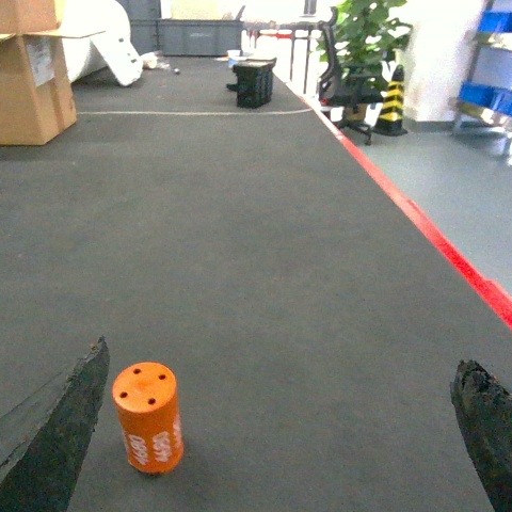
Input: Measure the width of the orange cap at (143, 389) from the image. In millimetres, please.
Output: Something like 42 millimetres.
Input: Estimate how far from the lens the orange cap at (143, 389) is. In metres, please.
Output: Looks like 0.301 metres.
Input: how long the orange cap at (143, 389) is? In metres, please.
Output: Around 0.085 metres long.
